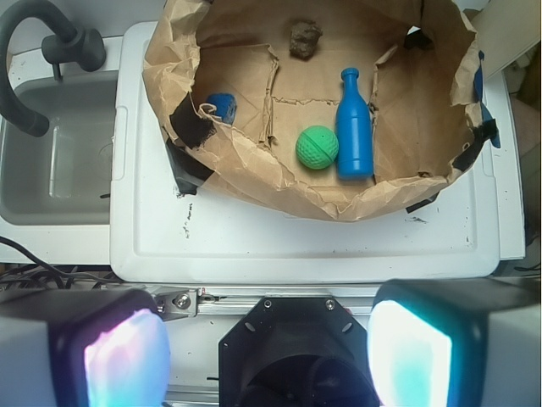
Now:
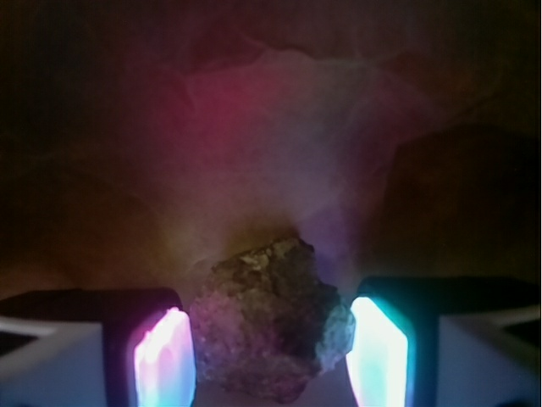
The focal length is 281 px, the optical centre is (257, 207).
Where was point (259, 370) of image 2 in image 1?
[305, 36]
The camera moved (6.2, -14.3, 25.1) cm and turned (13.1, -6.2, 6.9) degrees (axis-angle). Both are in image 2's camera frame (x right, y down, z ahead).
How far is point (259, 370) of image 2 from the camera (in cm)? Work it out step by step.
Match in image 1: (305, 36)
Lens distortion: too large to triangulate
Depth by eye ~ 5.0 cm
